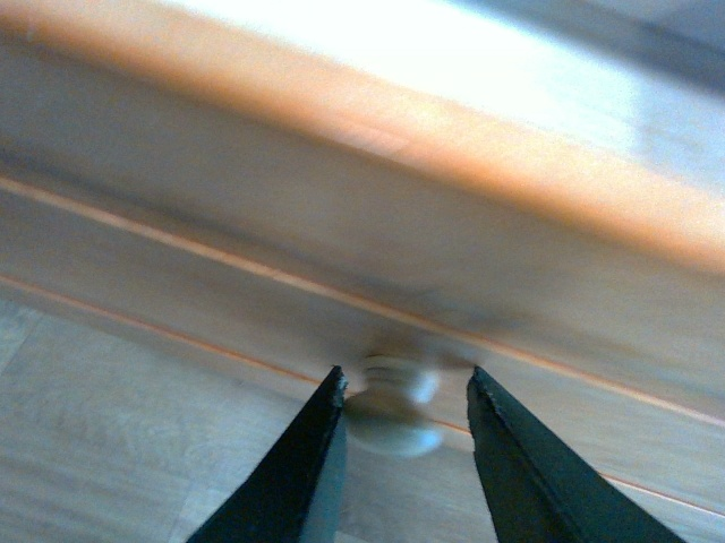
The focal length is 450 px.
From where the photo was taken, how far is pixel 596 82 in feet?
0.728

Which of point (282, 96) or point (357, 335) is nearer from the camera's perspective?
point (282, 96)

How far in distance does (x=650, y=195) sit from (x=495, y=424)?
4.5 cm

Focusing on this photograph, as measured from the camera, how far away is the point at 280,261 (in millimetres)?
75

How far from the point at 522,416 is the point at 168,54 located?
3.20 inches

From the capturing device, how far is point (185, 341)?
0.441ft

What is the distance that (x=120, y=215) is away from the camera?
0.248ft

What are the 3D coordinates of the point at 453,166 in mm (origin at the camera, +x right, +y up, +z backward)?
(13, 16, -64)

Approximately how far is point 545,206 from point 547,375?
36mm

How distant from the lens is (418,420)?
8.6 centimetres

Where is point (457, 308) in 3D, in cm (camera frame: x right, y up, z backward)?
(1.6, -0.5, -7.7)

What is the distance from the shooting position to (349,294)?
0.260ft

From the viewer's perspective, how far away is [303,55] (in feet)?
0.222

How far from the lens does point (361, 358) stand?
9.8cm

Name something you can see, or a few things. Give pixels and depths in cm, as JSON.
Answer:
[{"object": "round knob", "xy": [394, 405], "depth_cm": 8.6}]

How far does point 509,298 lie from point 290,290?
38mm
